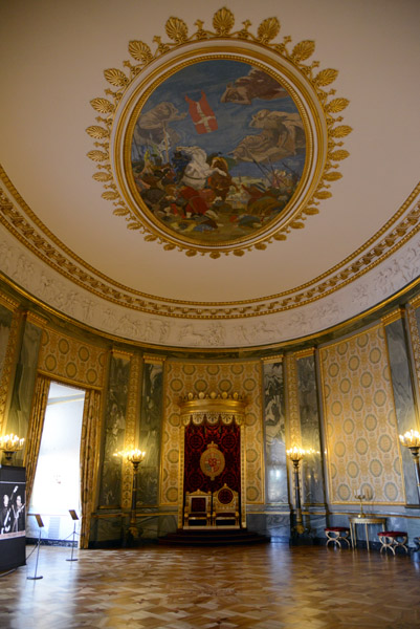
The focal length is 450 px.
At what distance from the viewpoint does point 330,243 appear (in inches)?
468

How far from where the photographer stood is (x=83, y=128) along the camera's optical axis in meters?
8.50

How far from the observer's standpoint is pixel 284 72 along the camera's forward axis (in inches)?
306

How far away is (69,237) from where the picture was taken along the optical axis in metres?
11.5

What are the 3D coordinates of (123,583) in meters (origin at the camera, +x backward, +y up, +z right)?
(-7.05, -4.20, -1.36)

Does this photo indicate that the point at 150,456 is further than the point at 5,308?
Yes

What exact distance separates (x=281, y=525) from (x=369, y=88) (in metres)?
11.7

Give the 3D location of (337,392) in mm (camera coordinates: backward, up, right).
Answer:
(-13375, -2312, 3786)

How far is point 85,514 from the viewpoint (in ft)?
40.9

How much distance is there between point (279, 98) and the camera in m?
8.27

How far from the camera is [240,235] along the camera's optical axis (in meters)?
12.1

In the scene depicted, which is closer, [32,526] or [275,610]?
[275,610]

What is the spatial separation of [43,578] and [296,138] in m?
9.26

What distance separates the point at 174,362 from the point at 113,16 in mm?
10898

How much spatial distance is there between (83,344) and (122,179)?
5.78 meters

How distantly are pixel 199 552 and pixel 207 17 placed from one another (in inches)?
441

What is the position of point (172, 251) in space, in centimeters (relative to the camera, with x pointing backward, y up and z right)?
(-1252, 176, -105)

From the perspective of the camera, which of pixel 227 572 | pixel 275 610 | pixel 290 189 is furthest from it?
pixel 290 189

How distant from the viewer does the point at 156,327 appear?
51.2 feet

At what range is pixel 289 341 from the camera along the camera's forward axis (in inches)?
593

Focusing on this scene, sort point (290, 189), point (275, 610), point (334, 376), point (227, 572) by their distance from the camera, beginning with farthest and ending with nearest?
point (334, 376)
point (290, 189)
point (227, 572)
point (275, 610)

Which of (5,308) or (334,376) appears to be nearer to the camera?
(5,308)

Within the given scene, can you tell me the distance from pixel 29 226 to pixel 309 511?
10.8m
